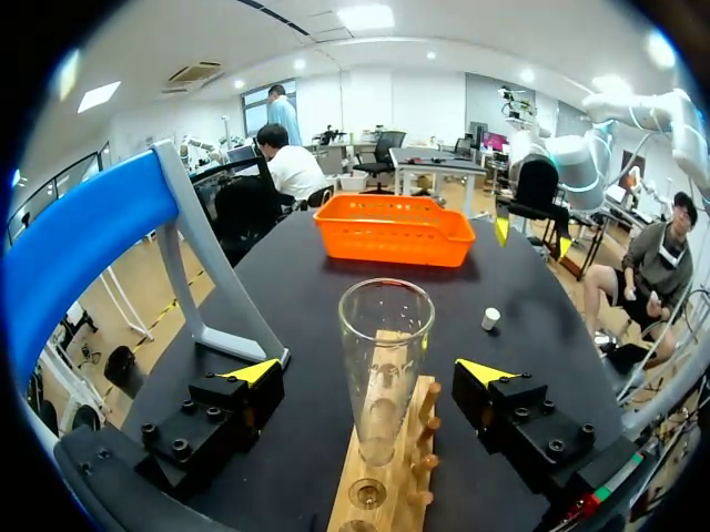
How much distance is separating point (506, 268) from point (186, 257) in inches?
112.57

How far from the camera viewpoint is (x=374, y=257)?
1.442 feet

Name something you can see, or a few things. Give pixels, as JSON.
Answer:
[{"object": "test tube", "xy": [385, 334]}]

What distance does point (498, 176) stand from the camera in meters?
3.62

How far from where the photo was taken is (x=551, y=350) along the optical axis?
0.825ft

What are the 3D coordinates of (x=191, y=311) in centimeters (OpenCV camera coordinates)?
(-23.9, 4.8, 25.5)

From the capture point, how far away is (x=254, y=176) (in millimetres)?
892

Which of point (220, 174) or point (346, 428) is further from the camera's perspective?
point (220, 174)

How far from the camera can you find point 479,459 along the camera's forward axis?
15.9 cm

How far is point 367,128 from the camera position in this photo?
13.653ft

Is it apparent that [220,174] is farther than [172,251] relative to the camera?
Yes

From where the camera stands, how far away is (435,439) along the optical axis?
187 mm

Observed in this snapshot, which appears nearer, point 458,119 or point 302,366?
point 302,366

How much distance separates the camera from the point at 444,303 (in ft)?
1.15

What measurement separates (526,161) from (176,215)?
0.45m

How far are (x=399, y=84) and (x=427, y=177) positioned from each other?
2.40 meters

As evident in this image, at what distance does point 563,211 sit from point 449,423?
0.35 m

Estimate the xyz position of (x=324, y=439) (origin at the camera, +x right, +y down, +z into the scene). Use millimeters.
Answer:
(-42, 162, 191)
